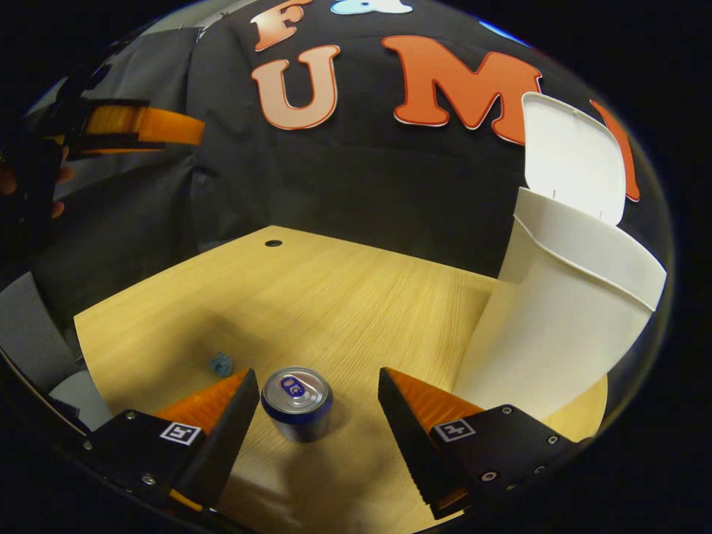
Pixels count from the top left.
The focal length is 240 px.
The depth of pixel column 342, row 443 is one hundred ninety-two millimetres.
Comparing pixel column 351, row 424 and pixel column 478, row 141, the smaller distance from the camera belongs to pixel column 351, row 424.
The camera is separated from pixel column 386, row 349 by three hundred thirty-three millimetres.
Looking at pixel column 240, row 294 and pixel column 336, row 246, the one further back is pixel column 336, row 246.
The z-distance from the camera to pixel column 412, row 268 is five hundred sixty-three millimetres.
